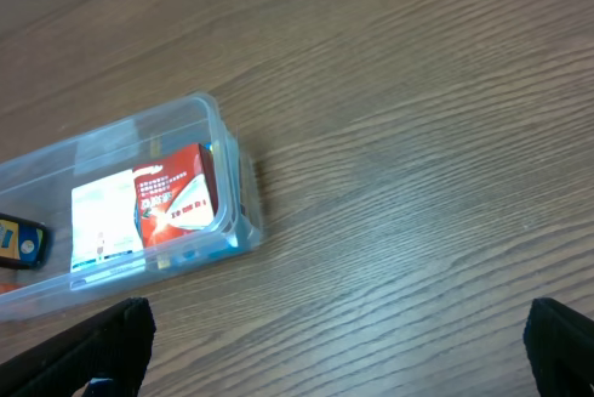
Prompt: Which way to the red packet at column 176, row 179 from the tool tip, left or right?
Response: Pretty sure it's left.

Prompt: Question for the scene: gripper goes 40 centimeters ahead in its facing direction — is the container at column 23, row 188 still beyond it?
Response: No

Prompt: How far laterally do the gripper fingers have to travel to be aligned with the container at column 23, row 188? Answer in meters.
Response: I'd say 0.322 meters to the left.

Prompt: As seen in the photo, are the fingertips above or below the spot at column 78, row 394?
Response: The fingertips appear above the spot at column 78, row 394 in the photo.

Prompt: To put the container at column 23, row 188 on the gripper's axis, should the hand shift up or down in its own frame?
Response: In the gripper frame, the vertical direction toward the container at column 23, row 188 is down.

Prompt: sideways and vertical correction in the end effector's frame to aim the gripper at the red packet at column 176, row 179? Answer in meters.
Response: It's 0.144 meters to the left and 0.078 meters down.

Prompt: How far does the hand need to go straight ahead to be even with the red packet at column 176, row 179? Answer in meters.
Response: The red packet at column 176, row 179 is 0.249 meters ahead.

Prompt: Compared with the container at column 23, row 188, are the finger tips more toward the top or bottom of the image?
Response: The finger tips are nearer the bottom of the image than the container at column 23, row 188.

